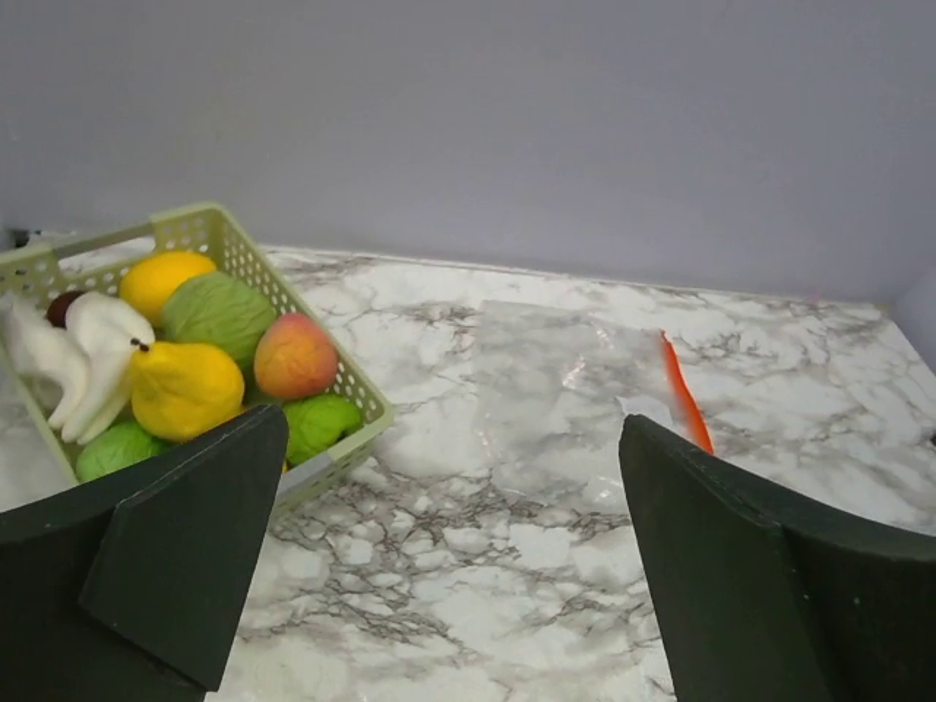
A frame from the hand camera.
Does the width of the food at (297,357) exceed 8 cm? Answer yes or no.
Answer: No
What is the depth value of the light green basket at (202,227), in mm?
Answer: 545 mm
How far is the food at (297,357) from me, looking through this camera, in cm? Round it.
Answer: 43 cm
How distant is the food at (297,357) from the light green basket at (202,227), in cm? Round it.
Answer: 21 cm
